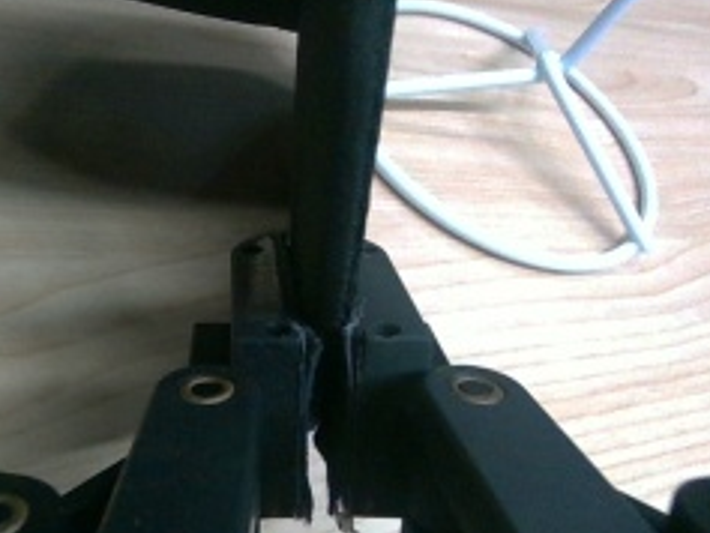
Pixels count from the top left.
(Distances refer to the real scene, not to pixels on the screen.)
The Euclidean distance from pixel [498, 4] to pixel [244, 435] measures 29.7 cm.
A straight line from pixel [286, 411] to pixel [67, 510] would be 3.1 cm long.
Checking pixel [67, 510] against pixel [483, 267], the farther from the camera turns out to be pixel [483, 267].
In this image, pixel [549, 262] is behind pixel [286, 411] by roughly 13.9 cm.
The camera's distance to pixel [244, 435] comes out to 6.6 cm.
The picture puts pixel [498, 4] at a depth of 31.7 cm.
